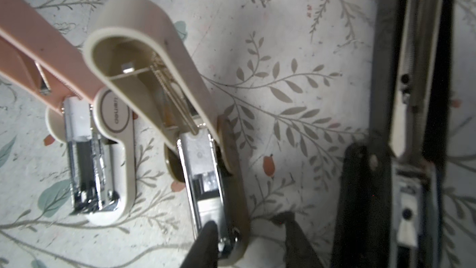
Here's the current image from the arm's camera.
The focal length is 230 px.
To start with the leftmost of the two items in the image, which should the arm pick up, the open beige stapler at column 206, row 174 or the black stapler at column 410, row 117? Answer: the open beige stapler
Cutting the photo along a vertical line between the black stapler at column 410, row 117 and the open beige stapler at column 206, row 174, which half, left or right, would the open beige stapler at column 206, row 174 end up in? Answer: left
